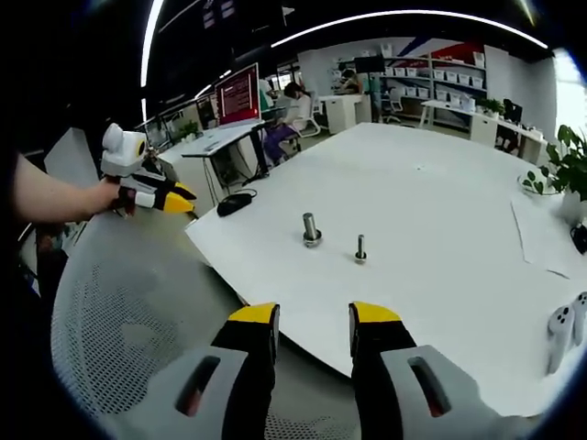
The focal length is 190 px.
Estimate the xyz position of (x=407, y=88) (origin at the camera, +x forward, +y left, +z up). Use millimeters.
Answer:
(3906, -2809, 3609)

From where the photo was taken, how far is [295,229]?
0.42m

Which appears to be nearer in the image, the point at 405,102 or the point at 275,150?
the point at 275,150

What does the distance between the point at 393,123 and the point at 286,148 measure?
3.10 metres

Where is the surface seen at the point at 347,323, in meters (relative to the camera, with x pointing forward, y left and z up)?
(0.241, -0.058, -0.147)

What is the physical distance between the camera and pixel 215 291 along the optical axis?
1.111 ft

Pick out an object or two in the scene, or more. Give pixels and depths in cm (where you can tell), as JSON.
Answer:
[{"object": "studs", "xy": [312, 230], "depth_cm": 35.5}, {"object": "curved ceiling light", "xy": [395, 13]}]

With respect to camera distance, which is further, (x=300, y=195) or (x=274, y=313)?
(x=300, y=195)

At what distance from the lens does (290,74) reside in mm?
4807

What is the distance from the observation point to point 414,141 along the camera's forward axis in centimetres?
74.7

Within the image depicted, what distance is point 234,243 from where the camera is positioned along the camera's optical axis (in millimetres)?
422

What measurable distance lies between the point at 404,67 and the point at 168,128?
622.7 centimetres

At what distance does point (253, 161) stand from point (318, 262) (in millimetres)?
2474

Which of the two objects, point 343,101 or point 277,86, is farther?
point 277,86

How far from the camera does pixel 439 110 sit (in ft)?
11.67

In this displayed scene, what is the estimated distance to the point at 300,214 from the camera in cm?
46.1

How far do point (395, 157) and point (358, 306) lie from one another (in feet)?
2.21

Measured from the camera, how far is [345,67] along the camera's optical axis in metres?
4.33
